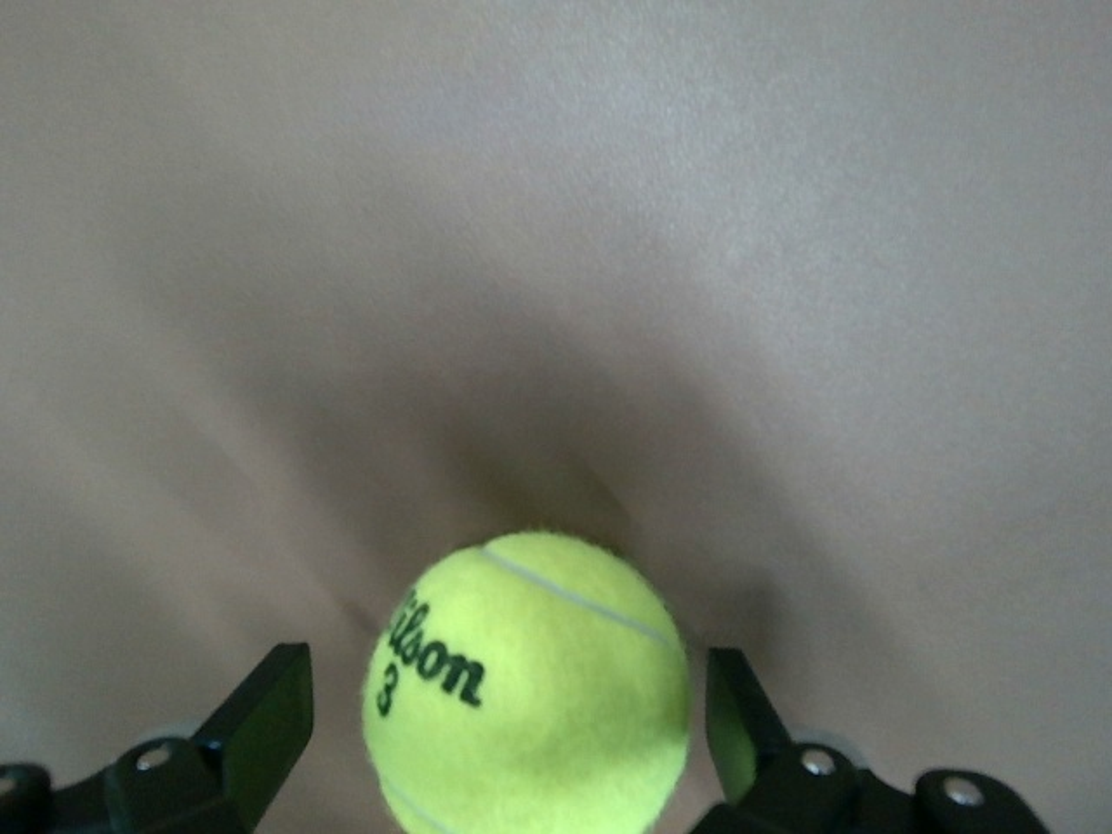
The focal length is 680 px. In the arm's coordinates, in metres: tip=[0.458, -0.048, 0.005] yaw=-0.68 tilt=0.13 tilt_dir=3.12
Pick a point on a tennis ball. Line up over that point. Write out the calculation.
Tennis ball: pixel (530, 687)
Spot straight below the gripper: (516, 664)
Gap right in the image ≈ 0.009 m
Gap up in the image ≈ 0.020 m (as if seen from straight overhead; perspective puts the point's pixel below the landing spot)
Image right, in the arm's axes = (cos(yaw), sin(yaw)) = (cos(-0.68), sin(-0.68)) = (0.778, -0.629)
Image up, in the arm's axes = (-sin(yaw), cos(yaw)) = (0.629, 0.778)
Move = gap right * image right + gap up * image up = 0.009 * (0.778, -0.629) + 0.020 * (0.629, 0.778) = (0.020, 0.010) m
Goal = tip + move = (0.458, -0.048) + (0.020, 0.010) = (0.478, -0.038) m
Distance to move = sqrt(0.020^2 + 0.010^2) = 0.022 m
Lined up before moving (within 0.02 m)? 0.022 >= 0.02, so no
